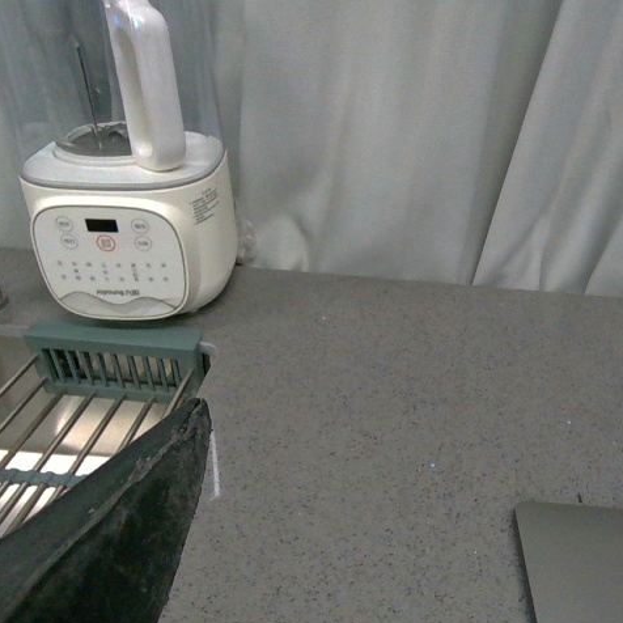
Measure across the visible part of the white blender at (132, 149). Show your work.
Physical size ≈ 20.0 cm
Endpoints: (21, 166), (216, 138)
Size in the image = √((216 − 21)² + (166 − 138)²) = 197 px
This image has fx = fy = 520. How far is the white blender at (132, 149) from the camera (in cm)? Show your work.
Depth = focal length × physical size / size in the image = 520 × 20.0 / 197 = 52.8 cm
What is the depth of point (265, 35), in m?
0.587
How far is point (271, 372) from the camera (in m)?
0.542
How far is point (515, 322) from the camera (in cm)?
65.4
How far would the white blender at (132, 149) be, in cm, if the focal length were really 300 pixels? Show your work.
Depth = focal length × physical size / size in the image = 300 × 20.0 / 197 = 30.5 cm
